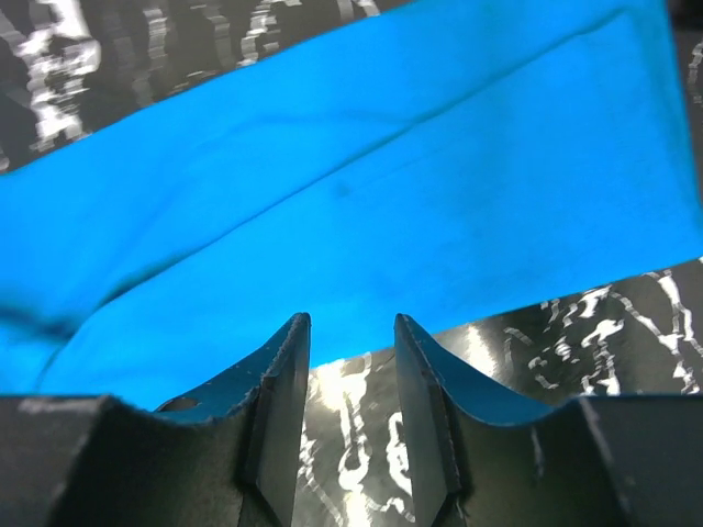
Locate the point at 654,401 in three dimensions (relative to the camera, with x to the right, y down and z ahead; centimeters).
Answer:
(2.4, 1.1, 3.4)

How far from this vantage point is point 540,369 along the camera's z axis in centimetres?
26.3

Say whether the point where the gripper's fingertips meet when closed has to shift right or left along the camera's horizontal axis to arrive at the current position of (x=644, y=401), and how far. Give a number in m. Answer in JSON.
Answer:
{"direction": "right", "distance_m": 0.025}

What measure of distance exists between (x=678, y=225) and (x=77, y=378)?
0.414m

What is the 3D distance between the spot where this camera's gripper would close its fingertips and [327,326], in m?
0.136

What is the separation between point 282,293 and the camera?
0.284 m

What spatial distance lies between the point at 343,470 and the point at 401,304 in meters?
0.140

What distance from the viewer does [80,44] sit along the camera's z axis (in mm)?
278

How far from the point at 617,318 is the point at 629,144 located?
97 mm

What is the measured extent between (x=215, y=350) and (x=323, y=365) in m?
0.079

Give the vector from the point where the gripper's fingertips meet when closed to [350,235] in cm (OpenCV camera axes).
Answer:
(-0.1, -3.9, 11.5)

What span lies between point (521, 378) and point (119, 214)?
288 millimetres

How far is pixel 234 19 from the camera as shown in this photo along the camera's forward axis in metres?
0.252

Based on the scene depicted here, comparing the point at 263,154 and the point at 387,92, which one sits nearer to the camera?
the point at 387,92

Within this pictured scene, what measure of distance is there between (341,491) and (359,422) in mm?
63

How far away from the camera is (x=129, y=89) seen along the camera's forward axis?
278 millimetres

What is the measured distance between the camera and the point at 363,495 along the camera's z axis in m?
0.317

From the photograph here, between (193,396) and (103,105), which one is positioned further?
(103,105)

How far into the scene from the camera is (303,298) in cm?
28.1

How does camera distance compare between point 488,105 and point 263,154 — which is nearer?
point 488,105

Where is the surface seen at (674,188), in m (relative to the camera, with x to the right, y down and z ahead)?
(0.166, -0.042, 0.222)

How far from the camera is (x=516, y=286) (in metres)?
0.252

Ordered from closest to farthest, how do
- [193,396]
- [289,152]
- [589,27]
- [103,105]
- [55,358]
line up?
[193,396] < [589,27] < [289,152] < [103,105] < [55,358]

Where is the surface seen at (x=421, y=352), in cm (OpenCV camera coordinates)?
(1.6, 2.1, 10.5)

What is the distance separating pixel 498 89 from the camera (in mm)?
227

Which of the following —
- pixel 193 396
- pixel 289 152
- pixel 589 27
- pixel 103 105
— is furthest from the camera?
pixel 103 105

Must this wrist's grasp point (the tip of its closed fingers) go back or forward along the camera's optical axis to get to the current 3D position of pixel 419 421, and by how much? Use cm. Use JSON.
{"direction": "back", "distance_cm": 5.4}
